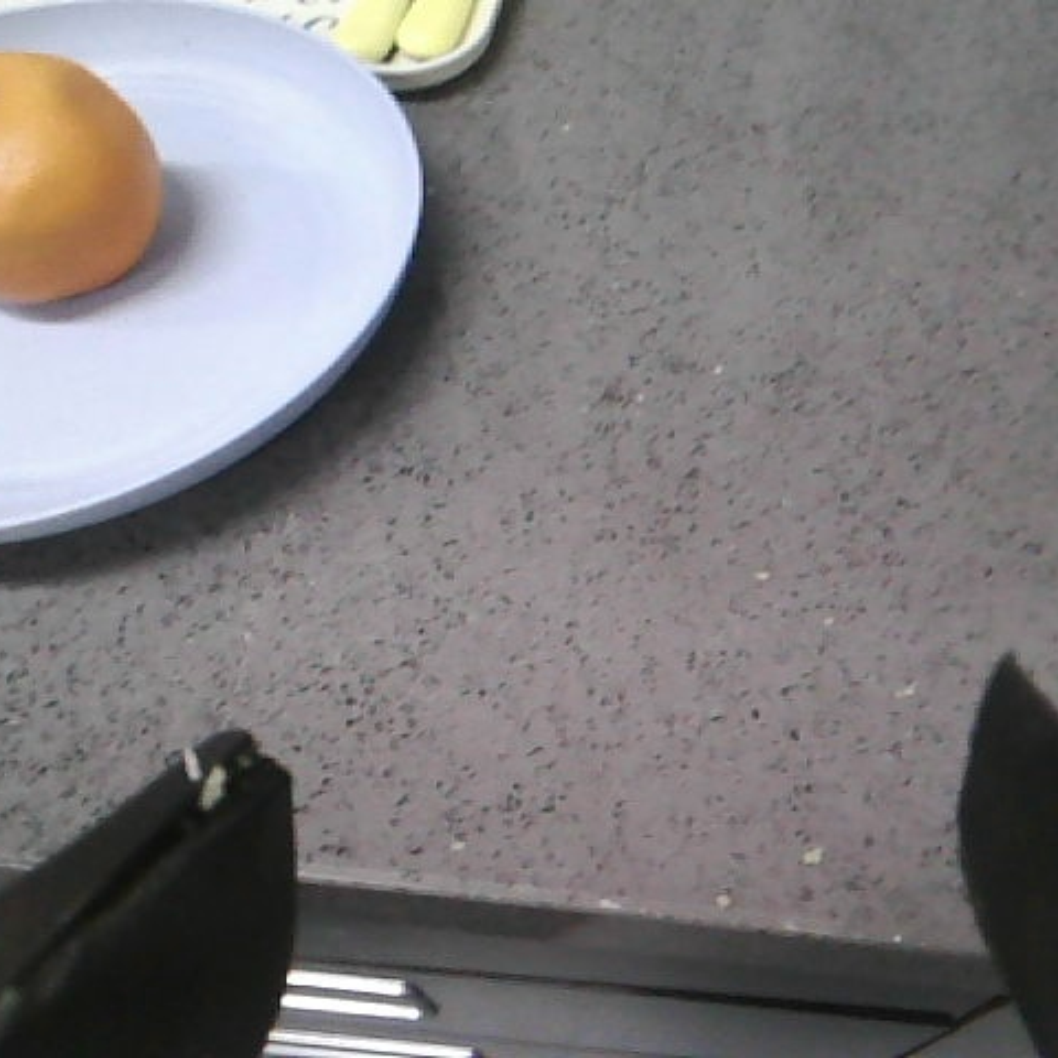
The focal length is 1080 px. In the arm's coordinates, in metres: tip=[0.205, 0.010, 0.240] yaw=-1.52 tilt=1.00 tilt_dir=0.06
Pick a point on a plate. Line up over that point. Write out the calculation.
Plate: pixel (58, 417)
Spot straight below the gripper: (640, 1047)
Offset right in the image ≈ -0.158 m
Offset up in the image ≈ 0.163 m
Image right, in the arm's axes = (cos(yaw), sin(yaw)) = (cos(-1.52), sin(-1.52)) = (0.051, -0.999)
Image up, in the arm's axes = (-sin(yaw), cos(yaw)) = (0.999, 0.051)
Move = offset right × image right + offset up × image up = -0.158 × (0.051, -0.999) + 0.163 × (0.999, 0.051) = (0.155, 0.166) m
New position = tip + move = (0.205, 0.010) + (0.155, 0.166) = (0.360, 0.176) m
Distance to move = √(0.155² + 0.166²) = 0.227 m
Lined up already (within 0.02 m)? 0.227 ≥ 0.02, so no
